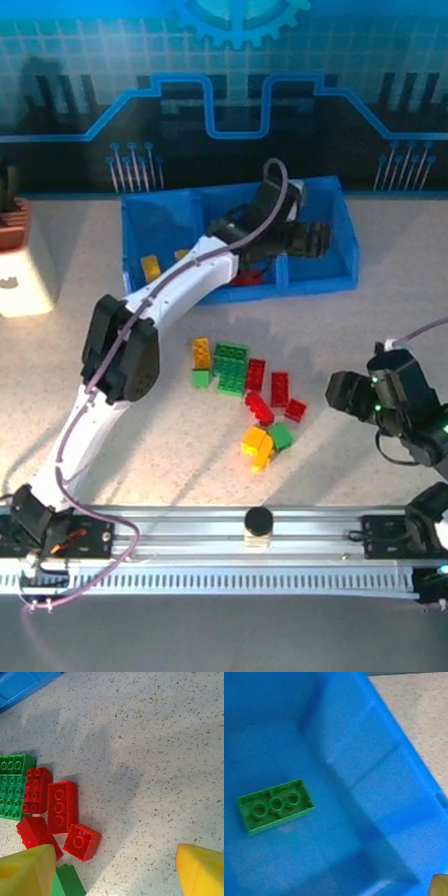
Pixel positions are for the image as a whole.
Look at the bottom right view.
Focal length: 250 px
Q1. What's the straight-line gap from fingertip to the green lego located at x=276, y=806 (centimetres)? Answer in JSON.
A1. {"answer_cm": 14.6}

